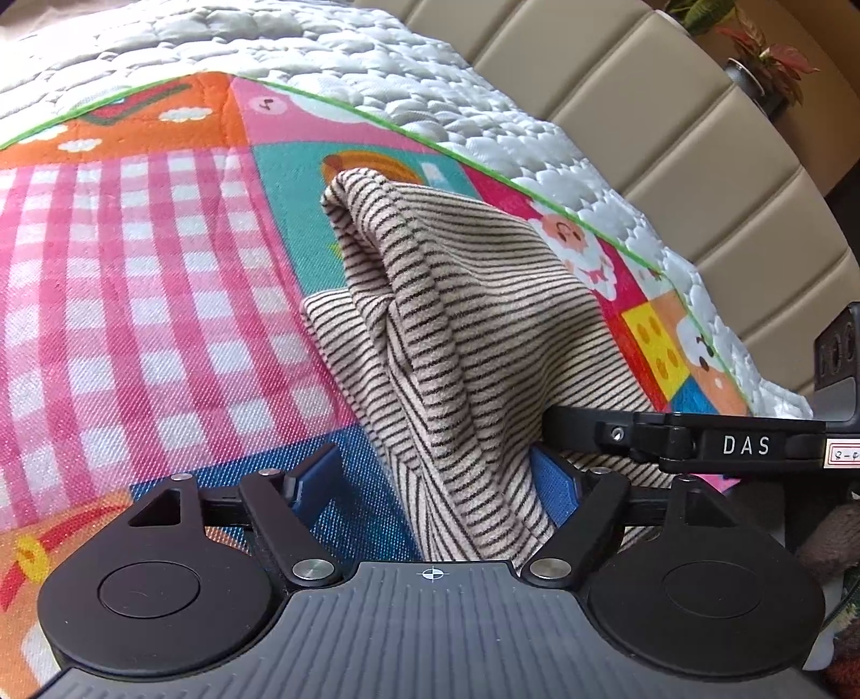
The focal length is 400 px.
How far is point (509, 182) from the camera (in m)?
0.375
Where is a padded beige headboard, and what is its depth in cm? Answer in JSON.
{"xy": [637, 95], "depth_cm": 51.0}
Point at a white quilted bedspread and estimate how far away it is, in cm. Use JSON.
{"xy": [356, 57], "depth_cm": 39.9}
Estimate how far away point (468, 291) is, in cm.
13.3
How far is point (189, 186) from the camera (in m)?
0.185
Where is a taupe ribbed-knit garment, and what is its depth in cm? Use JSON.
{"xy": [458, 326], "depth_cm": 12.8}
